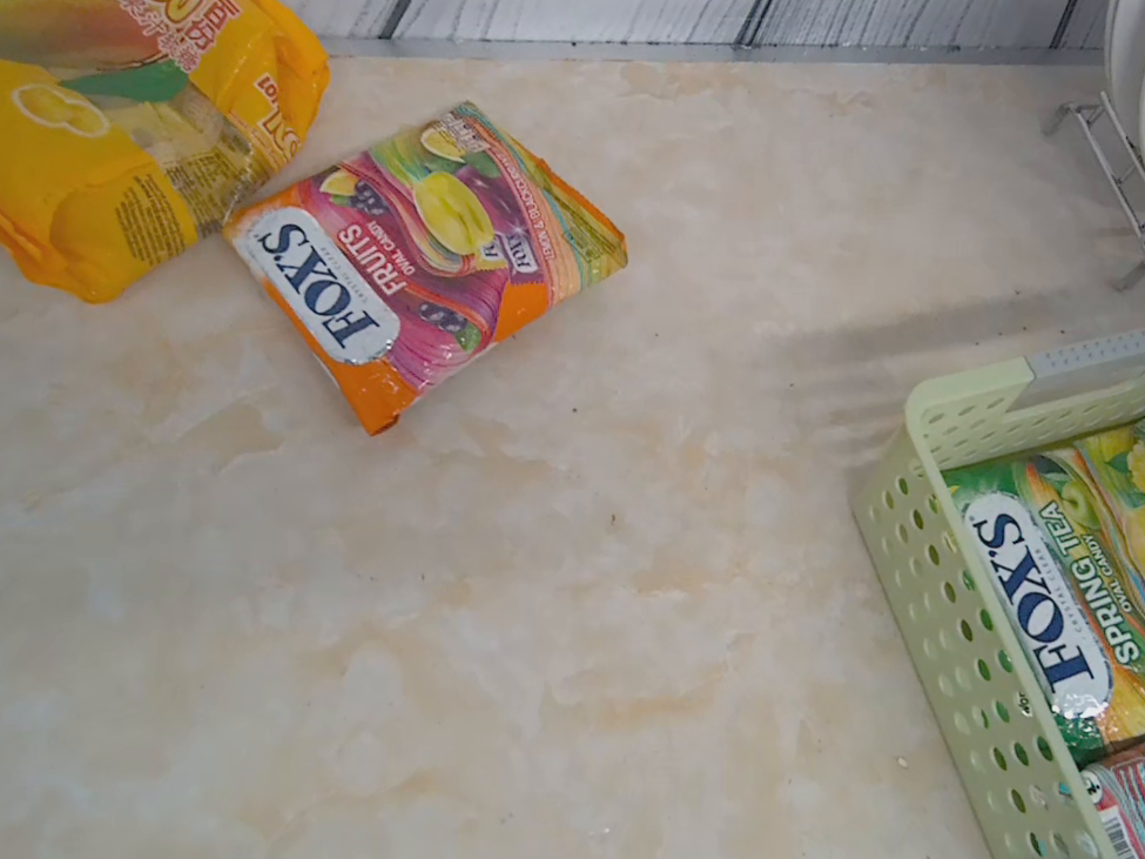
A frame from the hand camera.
Edge to edge, the orange-pink packet spans 0.149 m.
